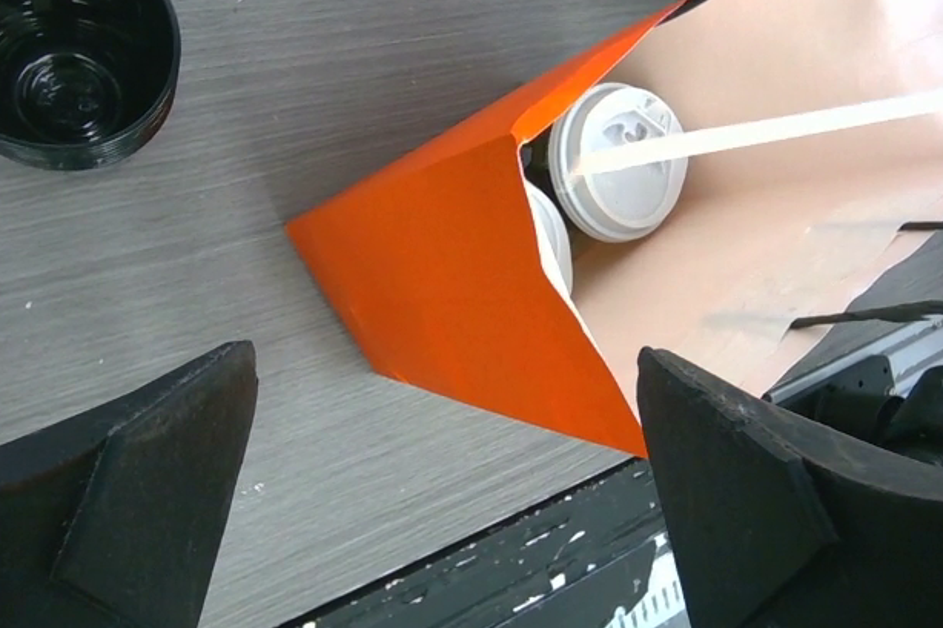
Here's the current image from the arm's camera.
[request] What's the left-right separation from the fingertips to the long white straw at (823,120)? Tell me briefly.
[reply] Maybe 0.177 meters to the right.
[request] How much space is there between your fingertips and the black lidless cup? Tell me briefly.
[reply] Looks like 0.265 meters.
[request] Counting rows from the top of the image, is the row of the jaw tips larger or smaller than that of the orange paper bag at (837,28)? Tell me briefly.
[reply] The row number is larger for the jaw tips.
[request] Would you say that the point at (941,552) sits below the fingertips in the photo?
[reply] Yes.
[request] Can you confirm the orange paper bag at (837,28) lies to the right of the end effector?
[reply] yes
